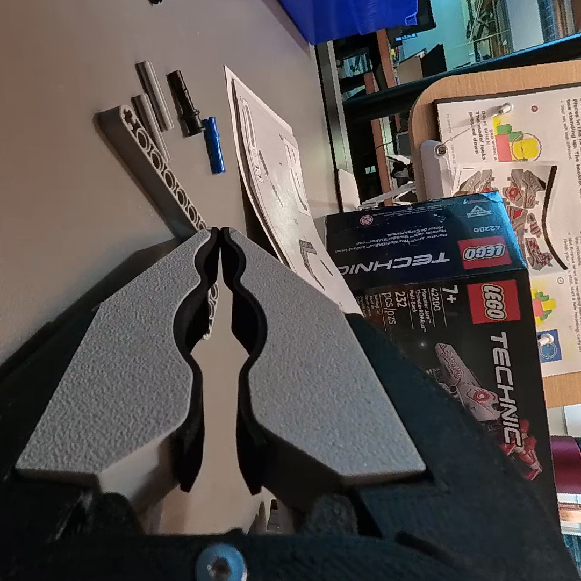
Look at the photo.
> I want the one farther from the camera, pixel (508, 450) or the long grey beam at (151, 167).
pixel (508, 450)
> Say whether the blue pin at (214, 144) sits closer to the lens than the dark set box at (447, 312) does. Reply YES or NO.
YES
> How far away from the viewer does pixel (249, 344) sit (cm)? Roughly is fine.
11
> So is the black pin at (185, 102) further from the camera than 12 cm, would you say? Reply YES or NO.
YES
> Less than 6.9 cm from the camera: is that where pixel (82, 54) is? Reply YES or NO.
NO
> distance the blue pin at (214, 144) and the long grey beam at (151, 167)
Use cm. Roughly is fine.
6
